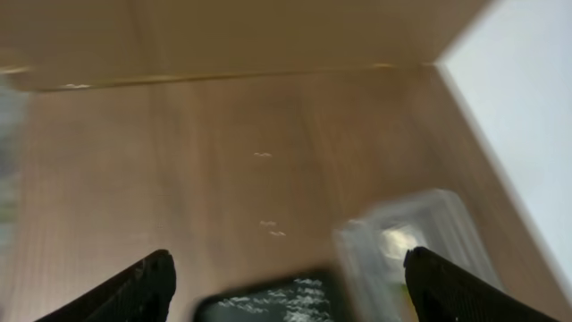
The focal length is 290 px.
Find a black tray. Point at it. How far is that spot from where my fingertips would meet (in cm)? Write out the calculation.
Where the fingertips would meet: at (285, 264), depth ~ 9.5 cm
Black tray: at (267, 303), depth ~ 37.9 cm
Forward = object depth - fingertip depth = 37.9 - 9.5 = 28.4 cm
Right of the fingertips ~ -2.6 cm
Down from the fingertips ~ 15.3 cm
Straight-line distance = sqrt(forward**2 + right**2 + down**2) = sqrt(28.4**2 + (-2.6)**2 + 15.3**2) = 32.4 cm
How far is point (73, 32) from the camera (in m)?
0.39
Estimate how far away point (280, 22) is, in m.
0.46
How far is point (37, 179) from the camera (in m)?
0.39
